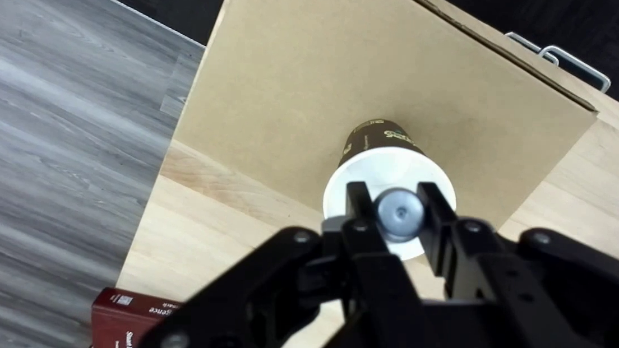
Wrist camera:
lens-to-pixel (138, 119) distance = 139.3 cm
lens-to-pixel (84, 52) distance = 130.8 cm
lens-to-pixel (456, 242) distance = 12.1 cm
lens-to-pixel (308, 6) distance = 32.7 cm
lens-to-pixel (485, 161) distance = 37.1 cm
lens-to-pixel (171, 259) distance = 55.3 cm
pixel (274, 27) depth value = 33.6 cm
